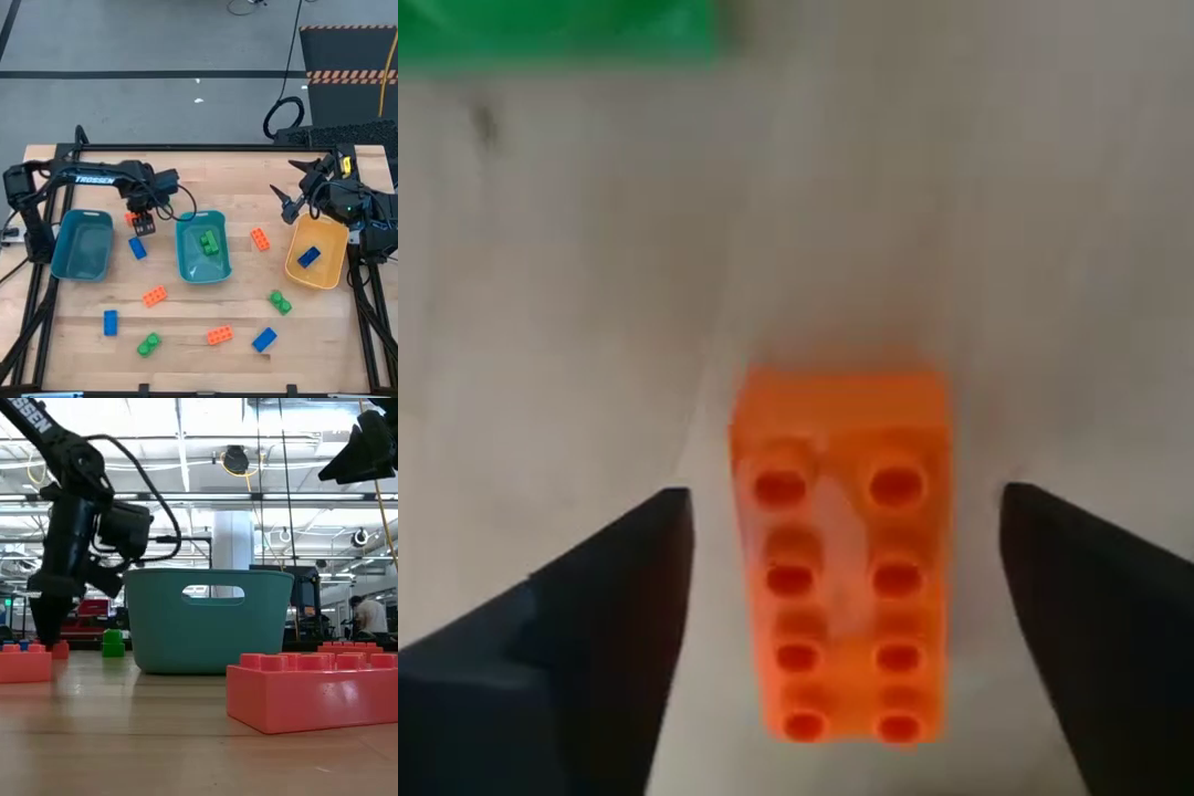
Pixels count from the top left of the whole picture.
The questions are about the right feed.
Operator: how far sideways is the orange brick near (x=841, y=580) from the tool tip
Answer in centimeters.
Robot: 0.1 cm to the left
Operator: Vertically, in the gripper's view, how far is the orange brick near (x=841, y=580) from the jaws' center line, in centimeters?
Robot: 0.7 cm down
